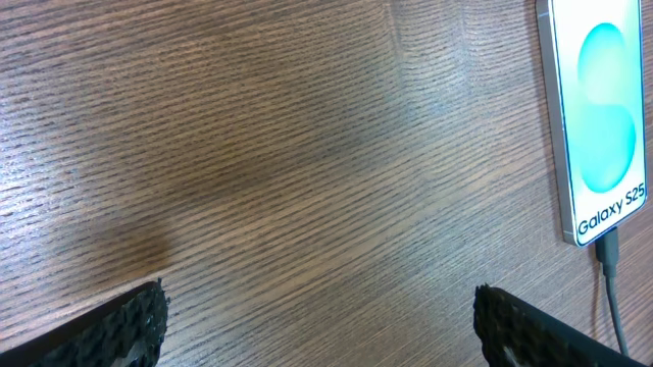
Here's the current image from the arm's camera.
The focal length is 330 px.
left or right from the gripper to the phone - Right.
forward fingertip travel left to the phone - 11.5 cm.
